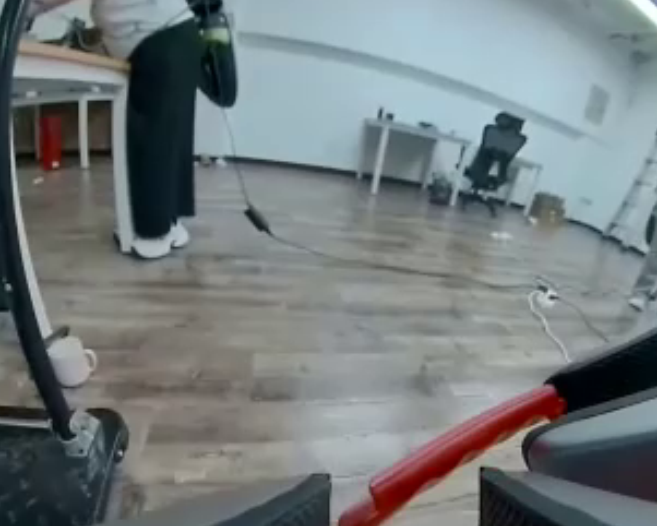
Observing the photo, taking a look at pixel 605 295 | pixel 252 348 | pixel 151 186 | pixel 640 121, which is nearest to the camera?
pixel 252 348

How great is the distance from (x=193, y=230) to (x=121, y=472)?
137.2 centimetres

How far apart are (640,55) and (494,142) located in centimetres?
342.4

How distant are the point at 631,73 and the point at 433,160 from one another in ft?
11.688

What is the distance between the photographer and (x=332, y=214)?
92.62 inches

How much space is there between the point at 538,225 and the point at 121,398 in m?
4.196

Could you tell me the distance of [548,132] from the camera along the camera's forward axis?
3.917 m

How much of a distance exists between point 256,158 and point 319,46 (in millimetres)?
1452

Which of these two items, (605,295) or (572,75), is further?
(572,75)

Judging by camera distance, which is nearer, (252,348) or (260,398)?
(260,398)

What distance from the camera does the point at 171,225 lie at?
4.812 ft

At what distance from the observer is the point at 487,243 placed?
7.641 feet

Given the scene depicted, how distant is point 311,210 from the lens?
2.381 metres

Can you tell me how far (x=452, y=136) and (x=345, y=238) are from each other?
2116mm

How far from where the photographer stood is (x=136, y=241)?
4.585ft

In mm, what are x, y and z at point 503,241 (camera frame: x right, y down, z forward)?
(1412, -212, 2475)

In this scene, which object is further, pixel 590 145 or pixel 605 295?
pixel 590 145

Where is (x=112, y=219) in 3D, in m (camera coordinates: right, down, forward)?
(-1.232, -0.269, 1.820)

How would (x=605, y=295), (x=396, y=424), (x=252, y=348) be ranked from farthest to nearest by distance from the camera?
1. (x=605, y=295)
2. (x=252, y=348)
3. (x=396, y=424)

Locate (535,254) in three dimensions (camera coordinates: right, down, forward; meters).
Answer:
(1.627, -0.110, 2.307)

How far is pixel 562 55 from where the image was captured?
3.439m

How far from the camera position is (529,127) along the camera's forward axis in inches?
153.59

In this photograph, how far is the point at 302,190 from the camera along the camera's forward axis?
295.6 cm
